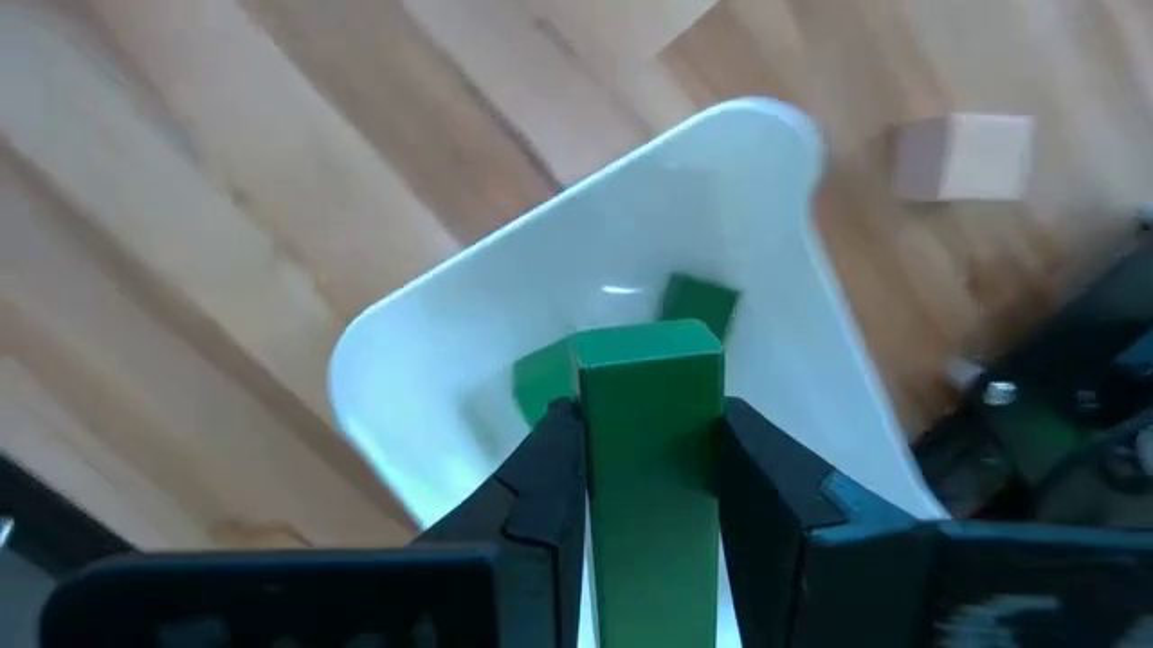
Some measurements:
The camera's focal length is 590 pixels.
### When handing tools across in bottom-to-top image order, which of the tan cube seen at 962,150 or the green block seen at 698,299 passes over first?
the green block

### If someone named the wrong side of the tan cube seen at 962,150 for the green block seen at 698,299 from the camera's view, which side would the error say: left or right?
right

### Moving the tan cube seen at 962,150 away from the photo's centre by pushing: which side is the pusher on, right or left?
left

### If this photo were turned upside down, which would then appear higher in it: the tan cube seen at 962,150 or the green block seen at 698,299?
the green block

